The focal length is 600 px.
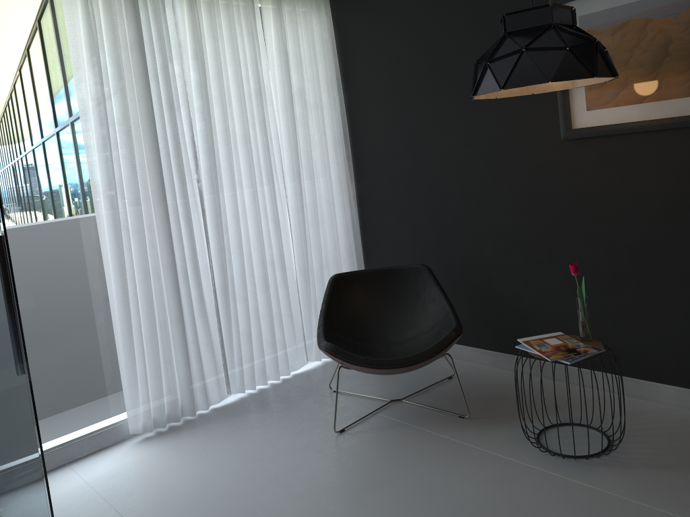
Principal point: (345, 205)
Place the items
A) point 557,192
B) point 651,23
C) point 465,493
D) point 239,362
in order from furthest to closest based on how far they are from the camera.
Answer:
point 239,362, point 557,192, point 651,23, point 465,493

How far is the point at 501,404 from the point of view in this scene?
3117 mm

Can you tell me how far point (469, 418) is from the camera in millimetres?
3000

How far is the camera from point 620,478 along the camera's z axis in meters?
2.35

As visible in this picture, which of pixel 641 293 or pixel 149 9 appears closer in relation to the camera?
pixel 641 293

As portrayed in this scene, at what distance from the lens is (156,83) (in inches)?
130

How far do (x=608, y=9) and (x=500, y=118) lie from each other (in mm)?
778

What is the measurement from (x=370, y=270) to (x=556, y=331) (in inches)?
43.6

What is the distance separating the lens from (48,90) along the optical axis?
305cm

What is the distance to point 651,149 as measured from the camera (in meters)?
2.79

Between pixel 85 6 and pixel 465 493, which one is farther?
pixel 85 6

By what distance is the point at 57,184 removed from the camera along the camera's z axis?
3.07 meters

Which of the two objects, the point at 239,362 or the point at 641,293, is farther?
the point at 239,362

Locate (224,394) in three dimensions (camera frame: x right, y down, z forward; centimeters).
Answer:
(-72, 113, 357)

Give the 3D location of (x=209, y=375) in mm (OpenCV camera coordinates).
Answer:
(-795, 1005, 3503)

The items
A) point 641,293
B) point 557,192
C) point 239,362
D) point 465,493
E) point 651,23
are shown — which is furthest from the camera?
point 239,362

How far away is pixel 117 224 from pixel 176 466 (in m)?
1.24

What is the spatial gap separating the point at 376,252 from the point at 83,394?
206cm

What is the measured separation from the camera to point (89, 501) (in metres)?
2.64

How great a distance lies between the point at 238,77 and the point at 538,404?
2508 millimetres

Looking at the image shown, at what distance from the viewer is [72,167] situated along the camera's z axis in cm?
312

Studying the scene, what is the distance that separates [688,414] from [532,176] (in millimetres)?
1360

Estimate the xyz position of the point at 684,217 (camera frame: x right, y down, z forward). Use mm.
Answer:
(1553, 57, 2725)
